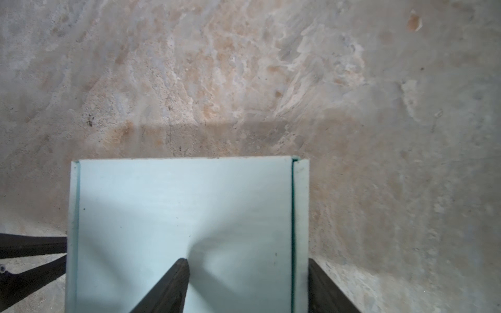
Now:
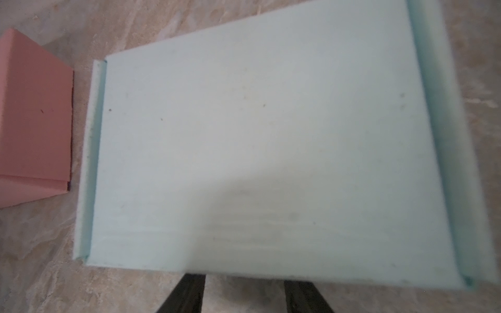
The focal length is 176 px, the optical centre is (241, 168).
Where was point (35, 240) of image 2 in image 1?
out of view
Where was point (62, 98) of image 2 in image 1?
out of view
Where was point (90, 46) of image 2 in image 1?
out of view
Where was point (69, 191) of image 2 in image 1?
out of view
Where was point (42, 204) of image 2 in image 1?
out of view
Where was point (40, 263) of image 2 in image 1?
out of view
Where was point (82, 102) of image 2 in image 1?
out of view
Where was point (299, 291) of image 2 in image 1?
on the gripper
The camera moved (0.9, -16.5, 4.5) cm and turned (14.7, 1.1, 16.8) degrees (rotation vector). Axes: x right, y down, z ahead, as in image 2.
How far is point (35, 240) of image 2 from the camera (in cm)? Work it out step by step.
Same point in image 1: out of view, so can't triangulate
Estimated depth ≈ 15.0 cm
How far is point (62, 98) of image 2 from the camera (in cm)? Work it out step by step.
Same point in image 1: out of view, so can't triangulate
Estimated depth ≈ 15.3 cm
